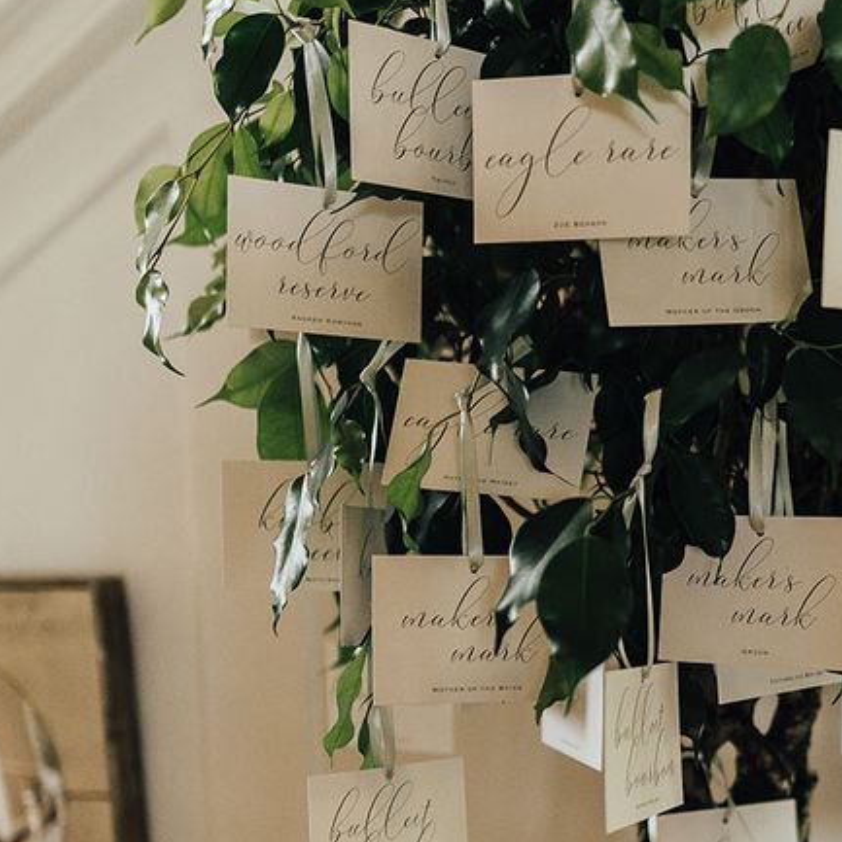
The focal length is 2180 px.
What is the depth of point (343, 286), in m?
1.142
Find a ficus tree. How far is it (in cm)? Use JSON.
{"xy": [837, 372], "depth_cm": 108.3}
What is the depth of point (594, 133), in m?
1.064
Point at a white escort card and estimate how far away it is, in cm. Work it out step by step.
Location: (578, 162)
Opposite edges: (475, 158), (691, 166)
Size in pixels = sqrt((691 - 475)**2 + (166 - 158)**2) = 216 px
True size ~ 10.6 cm
Distance from the camera = focal length * true size / size in pixels = 2180 * 10.6 / 216 = 107.0 cm
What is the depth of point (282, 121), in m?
1.214
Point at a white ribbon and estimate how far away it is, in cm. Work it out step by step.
Location: (644, 510)
Opposite edges: (646, 666), (652, 389)
Size in pixels = sqrt((652 - 646)**2 + (666 - 389)**2) = 277 px
True size ~ 13.7 cm
Distance from the camera = focal length * true size / size in pixels = 2180 * 13.7 / 277 = 107.8 cm
